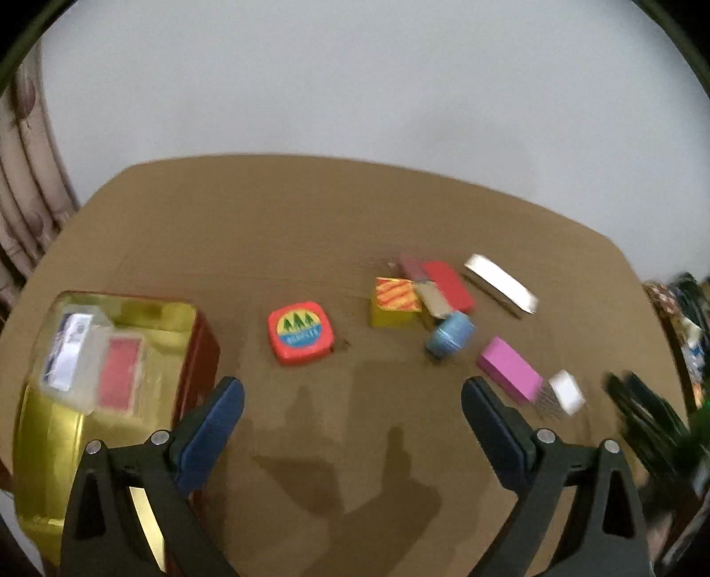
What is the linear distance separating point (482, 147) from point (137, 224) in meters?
0.54

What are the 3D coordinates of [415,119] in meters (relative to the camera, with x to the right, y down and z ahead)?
(0.096, -0.286, 0.348)

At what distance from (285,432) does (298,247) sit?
18.2 cm

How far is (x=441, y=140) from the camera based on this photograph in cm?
37.1

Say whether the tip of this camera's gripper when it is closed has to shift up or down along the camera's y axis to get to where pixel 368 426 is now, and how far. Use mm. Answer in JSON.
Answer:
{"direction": "down", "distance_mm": 53}

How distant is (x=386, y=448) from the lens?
0.17m

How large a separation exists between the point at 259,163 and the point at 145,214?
0.655 ft

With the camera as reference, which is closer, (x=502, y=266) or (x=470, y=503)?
(x=470, y=503)

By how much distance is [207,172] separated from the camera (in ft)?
1.19

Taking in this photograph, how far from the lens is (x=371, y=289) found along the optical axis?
253 mm

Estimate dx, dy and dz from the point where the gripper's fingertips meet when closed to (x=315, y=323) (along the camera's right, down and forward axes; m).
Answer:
(-0.029, -0.020, 0.075)

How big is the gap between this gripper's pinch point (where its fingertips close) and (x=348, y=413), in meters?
0.07

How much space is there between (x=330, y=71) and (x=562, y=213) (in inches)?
20.13

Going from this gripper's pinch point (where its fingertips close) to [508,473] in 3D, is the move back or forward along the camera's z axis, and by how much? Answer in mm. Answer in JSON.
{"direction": "back", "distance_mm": 69}

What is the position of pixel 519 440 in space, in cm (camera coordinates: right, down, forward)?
(4.9, 4.0, 6.2)

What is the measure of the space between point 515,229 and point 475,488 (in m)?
0.35

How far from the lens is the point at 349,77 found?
0.990 ft

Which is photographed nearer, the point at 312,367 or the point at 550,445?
the point at 550,445

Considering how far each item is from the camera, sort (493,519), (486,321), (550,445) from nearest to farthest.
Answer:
(550,445)
(493,519)
(486,321)

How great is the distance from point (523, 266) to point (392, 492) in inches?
11.87

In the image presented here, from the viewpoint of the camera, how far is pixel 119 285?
221 millimetres

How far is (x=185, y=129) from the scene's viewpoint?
360 mm

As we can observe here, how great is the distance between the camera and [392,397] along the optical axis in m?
0.20

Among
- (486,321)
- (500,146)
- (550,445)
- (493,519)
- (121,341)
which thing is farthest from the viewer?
(500,146)

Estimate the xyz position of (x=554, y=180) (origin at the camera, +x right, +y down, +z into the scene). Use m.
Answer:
(0.381, -0.233, 0.378)

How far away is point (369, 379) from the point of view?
0.663ft

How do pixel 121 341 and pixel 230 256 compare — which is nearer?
pixel 121 341
